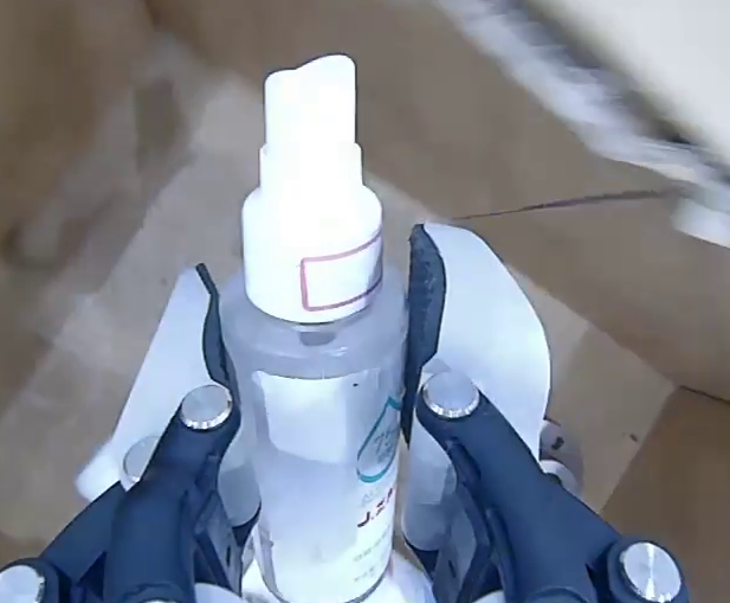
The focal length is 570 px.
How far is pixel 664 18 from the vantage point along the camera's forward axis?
99mm

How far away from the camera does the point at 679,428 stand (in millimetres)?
275

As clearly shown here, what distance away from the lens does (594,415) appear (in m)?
0.28

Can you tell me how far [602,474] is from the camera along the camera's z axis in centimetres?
28.5

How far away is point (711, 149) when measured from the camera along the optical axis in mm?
103

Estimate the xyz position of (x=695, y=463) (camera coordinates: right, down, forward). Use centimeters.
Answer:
(15.1, 7.7, 26.1)

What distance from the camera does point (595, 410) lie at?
11.07 inches

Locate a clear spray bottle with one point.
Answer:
(322, 359)

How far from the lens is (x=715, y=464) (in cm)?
25.3

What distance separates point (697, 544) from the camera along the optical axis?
242 mm
